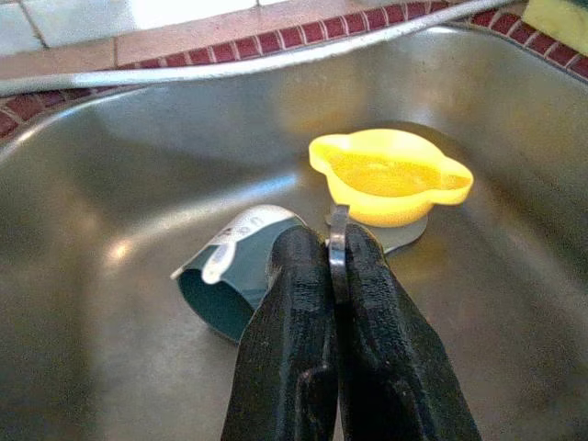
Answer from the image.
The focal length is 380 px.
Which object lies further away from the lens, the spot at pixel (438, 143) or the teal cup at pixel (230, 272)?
spot at pixel (438, 143)

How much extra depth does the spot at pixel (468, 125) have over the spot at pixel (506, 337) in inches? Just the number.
2.3

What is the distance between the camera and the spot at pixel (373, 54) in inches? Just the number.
12.8

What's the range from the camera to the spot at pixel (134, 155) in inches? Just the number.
12.4

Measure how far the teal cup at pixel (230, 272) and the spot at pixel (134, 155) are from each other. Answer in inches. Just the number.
5.7

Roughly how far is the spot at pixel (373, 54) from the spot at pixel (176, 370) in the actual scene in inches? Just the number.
12.4

